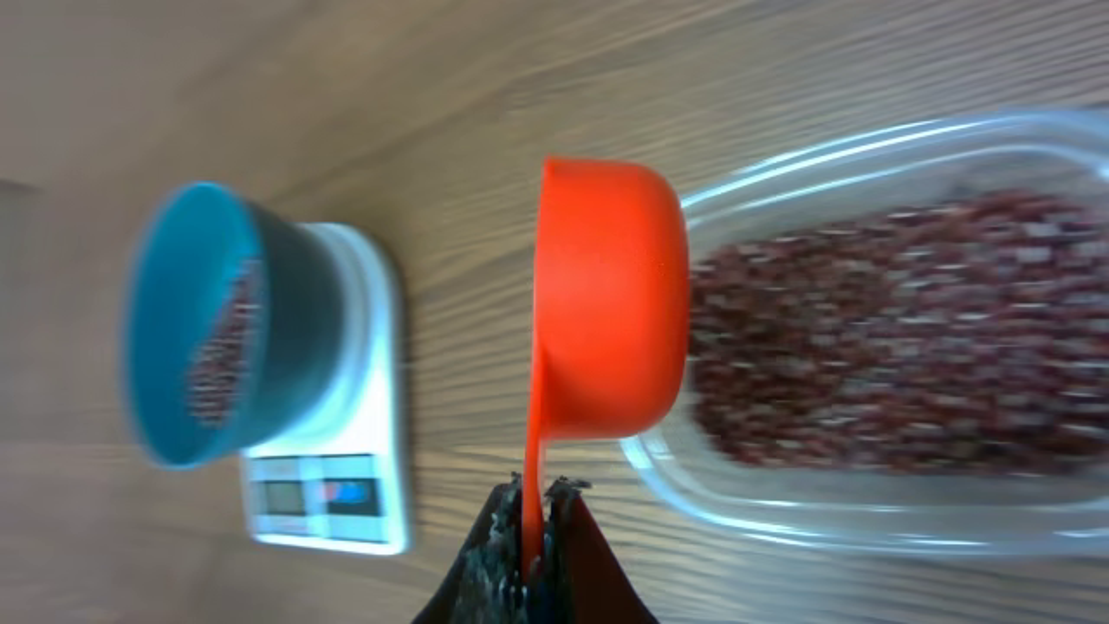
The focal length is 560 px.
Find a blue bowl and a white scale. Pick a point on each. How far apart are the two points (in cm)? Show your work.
Blue bowl: at (214, 233), depth: about 37.7 cm
White scale: at (324, 482), depth: about 37.2 cm
Gap in the image plane: about 18.4 cm
Depth gap = 37.7 - 37.2 = 0.5 cm
Straight-line distance = sqrt(gap in the image plane^2 + depth gap^2) = sqrt(18.4^2 + 0.5^2) = 18.4 cm
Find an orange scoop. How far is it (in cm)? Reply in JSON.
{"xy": [610, 326], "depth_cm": 10.1}
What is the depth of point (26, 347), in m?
0.79
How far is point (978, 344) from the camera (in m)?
0.18
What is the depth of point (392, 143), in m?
0.40
